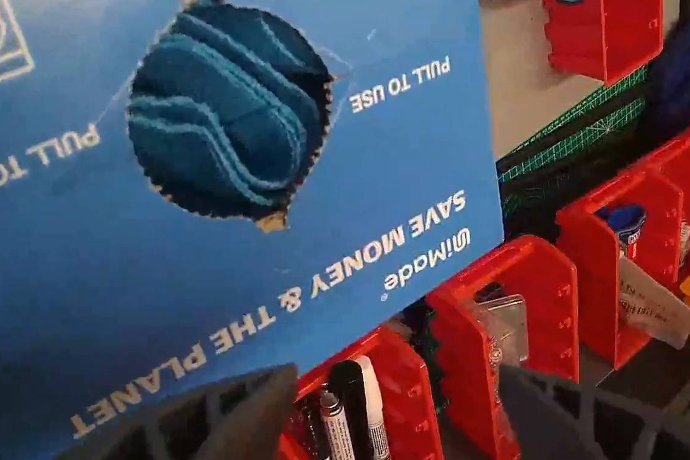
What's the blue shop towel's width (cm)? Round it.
5 cm

